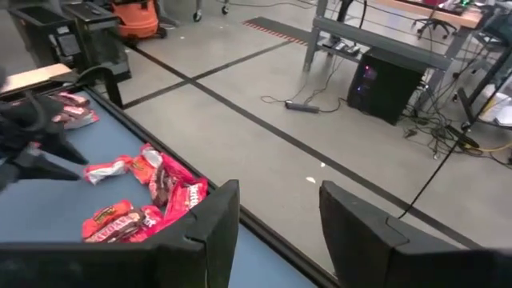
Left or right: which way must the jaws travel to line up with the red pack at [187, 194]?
left
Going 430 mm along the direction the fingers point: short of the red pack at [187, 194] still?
No
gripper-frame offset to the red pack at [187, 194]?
Left: 130 mm, then down: 177 mm, then forward: 287 mm
